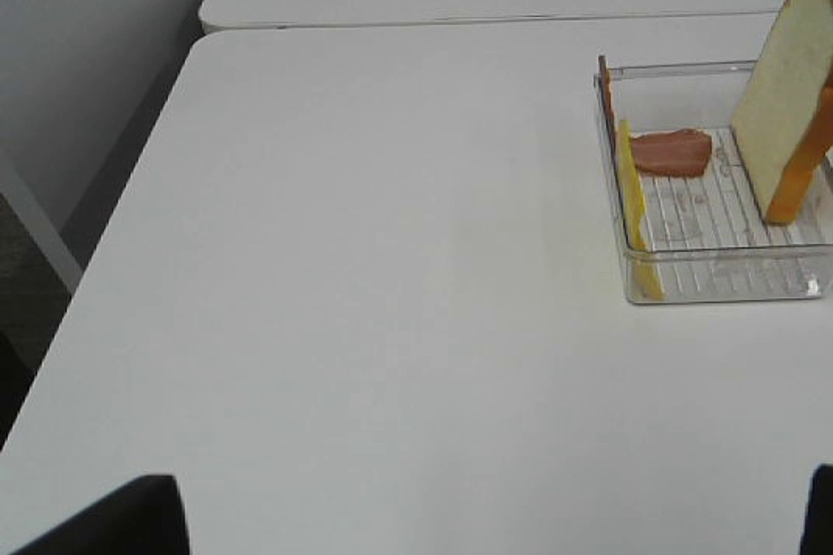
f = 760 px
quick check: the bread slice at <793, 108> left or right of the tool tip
right

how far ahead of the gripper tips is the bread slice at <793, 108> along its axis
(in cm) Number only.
38.3

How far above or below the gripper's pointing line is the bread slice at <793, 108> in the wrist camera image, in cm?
2.7 up

